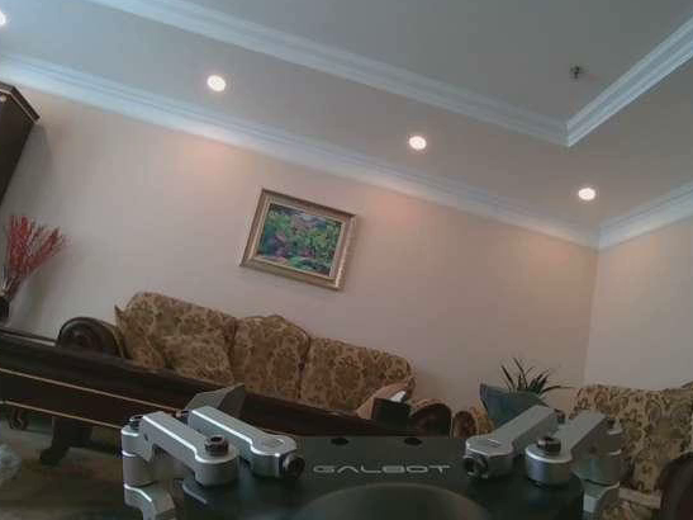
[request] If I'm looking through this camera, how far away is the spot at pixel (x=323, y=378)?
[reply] approximately 3.4 m
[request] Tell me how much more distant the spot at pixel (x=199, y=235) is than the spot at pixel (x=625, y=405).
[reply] approximately 1.3 m
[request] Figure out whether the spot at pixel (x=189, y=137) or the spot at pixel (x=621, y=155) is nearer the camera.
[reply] the spot at pixel (x=621, y=155)
